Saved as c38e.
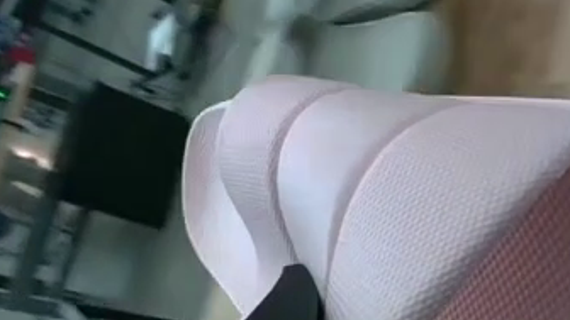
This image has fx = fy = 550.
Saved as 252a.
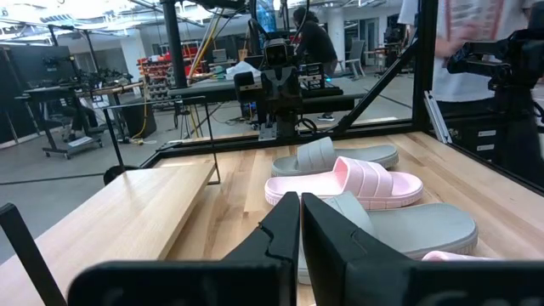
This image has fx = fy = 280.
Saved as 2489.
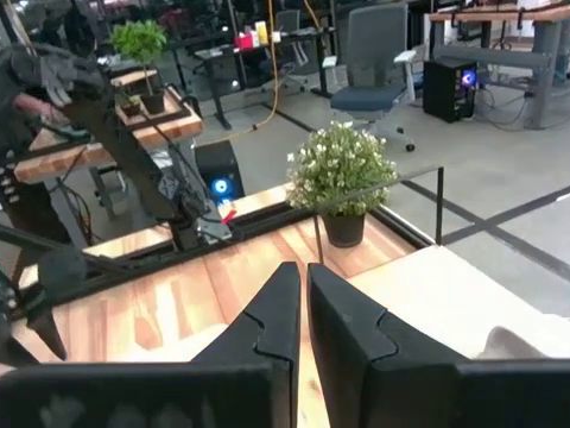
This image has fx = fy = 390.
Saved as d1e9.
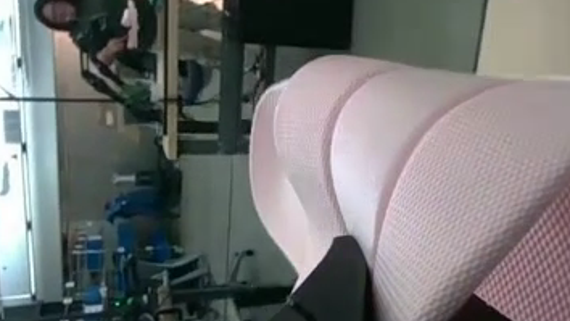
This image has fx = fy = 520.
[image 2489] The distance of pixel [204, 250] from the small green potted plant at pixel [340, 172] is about 0.34 m.
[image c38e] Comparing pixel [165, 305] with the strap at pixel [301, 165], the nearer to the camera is the strap at pixel [301, 165].
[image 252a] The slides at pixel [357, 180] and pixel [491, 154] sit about 0.72 m from each other.
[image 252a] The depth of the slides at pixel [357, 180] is 0.47 m.
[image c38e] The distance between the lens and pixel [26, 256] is 2.94 m.
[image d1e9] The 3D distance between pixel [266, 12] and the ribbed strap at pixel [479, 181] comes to 2.61 m.
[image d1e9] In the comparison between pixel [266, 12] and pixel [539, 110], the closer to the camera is pixel [539, 110].
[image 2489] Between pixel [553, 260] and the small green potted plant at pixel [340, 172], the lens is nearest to the small green potted plant at pixel [340, 172].
